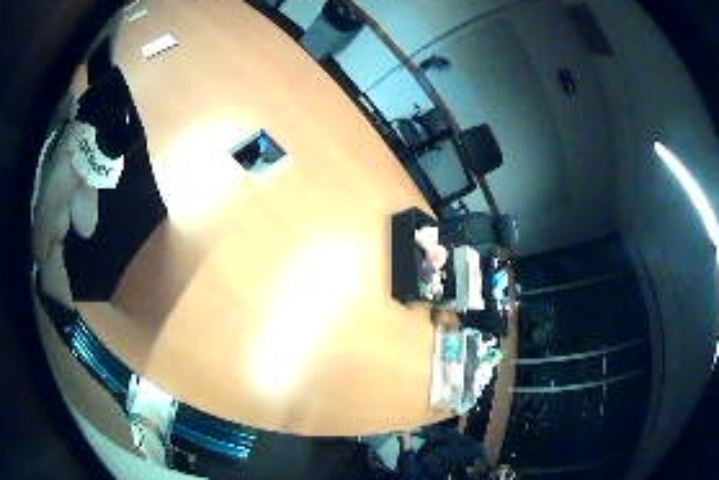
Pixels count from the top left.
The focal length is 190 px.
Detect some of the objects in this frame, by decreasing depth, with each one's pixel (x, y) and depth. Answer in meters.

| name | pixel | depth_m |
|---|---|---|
| black office chair | [483, 153] | 0.911 |
| black box | [405, 256] | 0.795 |

